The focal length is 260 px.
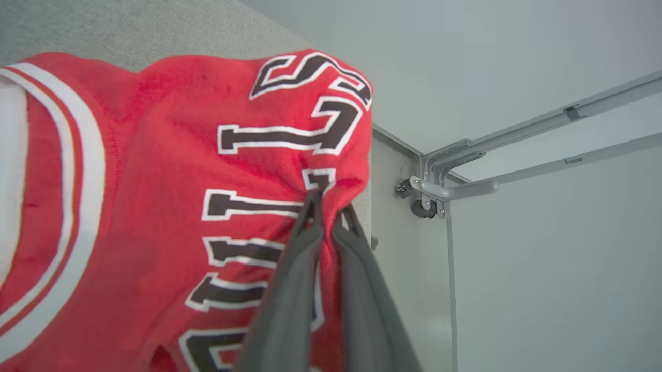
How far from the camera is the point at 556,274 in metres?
0.552

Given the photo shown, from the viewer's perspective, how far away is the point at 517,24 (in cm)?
47.5

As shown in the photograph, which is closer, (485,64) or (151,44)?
(151,44)

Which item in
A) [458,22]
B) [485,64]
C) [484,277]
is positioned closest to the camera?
[458,22]

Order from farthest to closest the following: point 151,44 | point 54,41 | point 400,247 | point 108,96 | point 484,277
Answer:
point 400,247
point 484,277
point 151,44
point 54,41
point 108,96

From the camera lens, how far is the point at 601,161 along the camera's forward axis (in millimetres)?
571

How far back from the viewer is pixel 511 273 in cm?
63.0

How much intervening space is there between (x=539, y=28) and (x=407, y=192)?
20.49 inches

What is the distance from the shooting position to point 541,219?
627 millimetres

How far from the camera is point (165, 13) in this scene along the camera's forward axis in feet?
0.699

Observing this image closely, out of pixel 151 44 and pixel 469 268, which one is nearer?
pixel 151 44

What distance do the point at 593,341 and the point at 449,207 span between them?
487mm

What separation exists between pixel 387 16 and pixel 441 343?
2.923ft

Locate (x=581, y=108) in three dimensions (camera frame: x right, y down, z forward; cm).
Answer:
(64.4, -18.8, 61.6)

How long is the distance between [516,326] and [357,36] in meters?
0.760

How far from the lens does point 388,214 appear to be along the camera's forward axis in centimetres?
80.4

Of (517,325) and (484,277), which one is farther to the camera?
(484,277)

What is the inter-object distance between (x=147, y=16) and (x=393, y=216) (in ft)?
2.459

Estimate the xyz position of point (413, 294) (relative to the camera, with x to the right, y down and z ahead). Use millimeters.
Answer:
(259, 346, 771)

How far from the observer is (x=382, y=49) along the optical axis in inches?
22.25

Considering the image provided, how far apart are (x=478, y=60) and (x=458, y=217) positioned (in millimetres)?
485

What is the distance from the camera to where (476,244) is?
0.742 metres

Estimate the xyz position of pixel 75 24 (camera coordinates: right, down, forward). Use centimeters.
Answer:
(-18.0, -11.2, 16.8)
